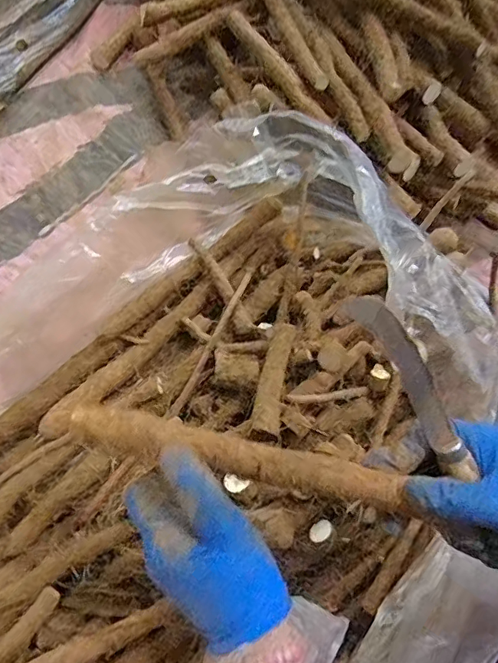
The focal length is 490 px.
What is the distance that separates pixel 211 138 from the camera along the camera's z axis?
0.487 meters

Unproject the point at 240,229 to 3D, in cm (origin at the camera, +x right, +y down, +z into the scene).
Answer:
(-0.9, -10.9, 52.1)

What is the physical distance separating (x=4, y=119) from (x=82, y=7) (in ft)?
0.663

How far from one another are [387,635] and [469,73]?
1.769 feet

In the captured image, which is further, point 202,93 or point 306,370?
point 202,93

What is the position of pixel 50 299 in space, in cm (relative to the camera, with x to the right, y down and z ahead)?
(-19.5, -3.1, 48.0)

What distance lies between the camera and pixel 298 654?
27.6cm

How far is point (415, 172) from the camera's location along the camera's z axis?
518 millimetres

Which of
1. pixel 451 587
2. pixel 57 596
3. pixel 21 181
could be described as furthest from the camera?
pixel 21 181

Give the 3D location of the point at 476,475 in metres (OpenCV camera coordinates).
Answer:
(0.139, 0.088, 0.298)

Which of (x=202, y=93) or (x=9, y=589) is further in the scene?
(x=202, y=93)

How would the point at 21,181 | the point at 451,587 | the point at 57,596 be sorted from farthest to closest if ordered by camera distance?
1. the point at 21,181
2. the point at 57,596
3. the point at 451,587

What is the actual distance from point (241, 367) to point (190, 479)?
0.660ft

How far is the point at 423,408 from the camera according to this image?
0.975ft

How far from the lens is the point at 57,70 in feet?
2.214

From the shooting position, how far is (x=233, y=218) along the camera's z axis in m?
0.526

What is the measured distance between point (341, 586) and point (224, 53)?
63.1 cm

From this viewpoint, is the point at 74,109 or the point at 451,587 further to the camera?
the point at 74,109

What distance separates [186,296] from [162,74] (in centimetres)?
35.4

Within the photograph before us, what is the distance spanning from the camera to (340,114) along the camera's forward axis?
0.517 m

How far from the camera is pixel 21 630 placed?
1.417 ft

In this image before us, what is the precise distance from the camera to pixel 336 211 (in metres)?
0.522

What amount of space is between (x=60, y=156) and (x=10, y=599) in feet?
1.681
